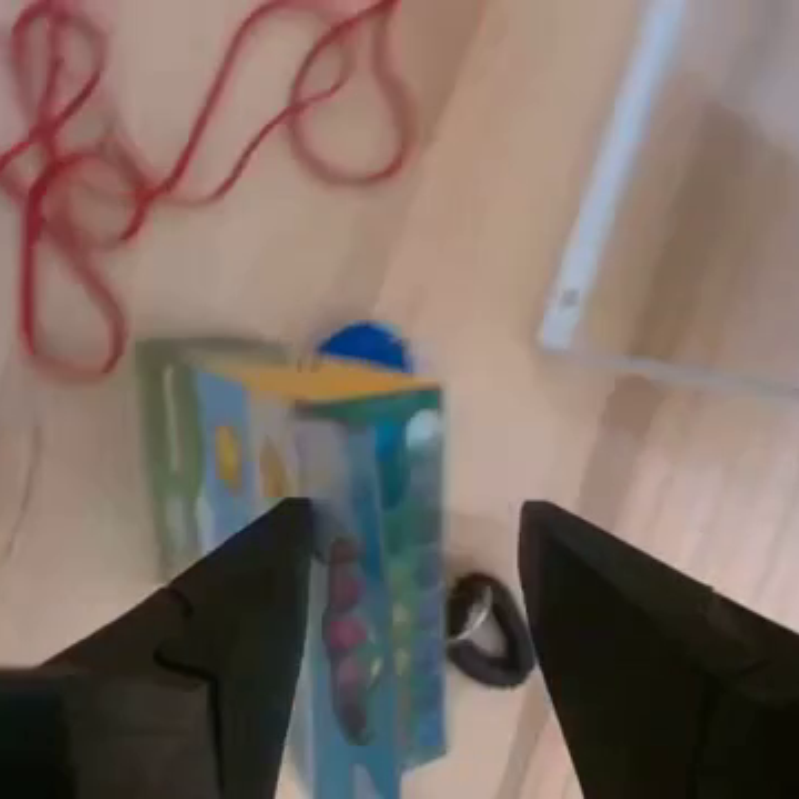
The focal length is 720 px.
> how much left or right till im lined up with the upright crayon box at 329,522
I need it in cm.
Estimate: 1.5 centimeters to the left.
